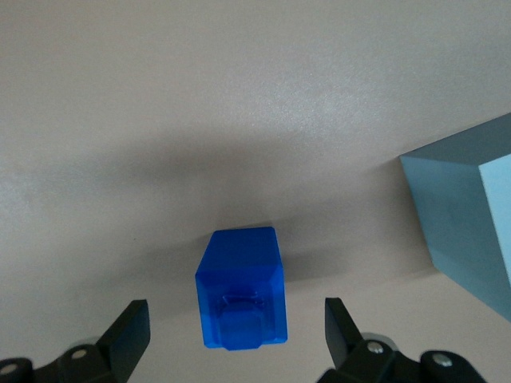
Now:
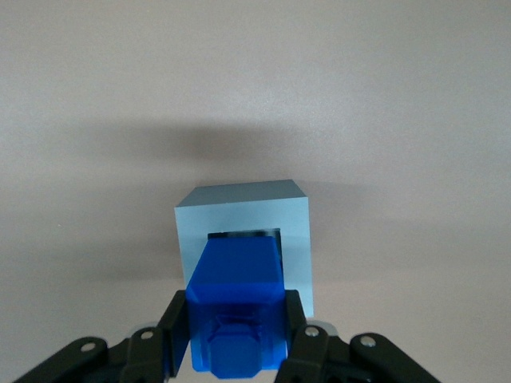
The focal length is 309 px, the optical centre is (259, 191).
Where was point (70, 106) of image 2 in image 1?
[221, 105]
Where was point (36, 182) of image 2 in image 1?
[200, 212]
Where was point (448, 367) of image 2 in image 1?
out of view
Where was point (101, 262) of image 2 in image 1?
[300, 287]
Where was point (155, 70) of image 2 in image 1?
[315, 27]
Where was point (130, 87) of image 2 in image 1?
[289, 58]
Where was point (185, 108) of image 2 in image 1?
[364, 64]
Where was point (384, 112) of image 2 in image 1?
out of view
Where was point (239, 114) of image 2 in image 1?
[433, 51]
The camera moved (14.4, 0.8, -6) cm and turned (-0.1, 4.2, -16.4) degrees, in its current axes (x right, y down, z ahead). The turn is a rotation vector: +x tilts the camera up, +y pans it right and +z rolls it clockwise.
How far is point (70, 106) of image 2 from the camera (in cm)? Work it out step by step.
Same point in image 1: (221, 105)
Lens distortion: small
With the camera's turn undone = (221, 105) rotated by (0.1, -4.2, 16.4) degrees = (224, 93)
Disparity in x = 224 − 70 = 154 px
Pixels from centre = 224 − 259 = -35 px
Depth = (focal length × move right − pixels from centre × move ahead) / disparity = (309 × 14.4 − (-35) × (-6)) / 154 = (4449.6 − 210) / 154 = 4239.6 / 154 = 27.5 cm
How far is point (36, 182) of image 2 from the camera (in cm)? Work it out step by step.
Same point in image 1: (200, 212)
Lens distortion: small
With the camera's turn undone = (200, 212) rotated by (0.1, -4.2, 16.4) degrees = (173, 191)
Disparity in x = 173 − 36 = 137 px
Pixels from centre = 173 − 259 = -86 px
Depth = (focal length × move right − pixels from centre × move ahead) / disparity = (309 × 14.4 − (-86) × (-6)) / 137 = (4449.6 − 516) / 137 = 3933.6 / 137 = 28.7 cm
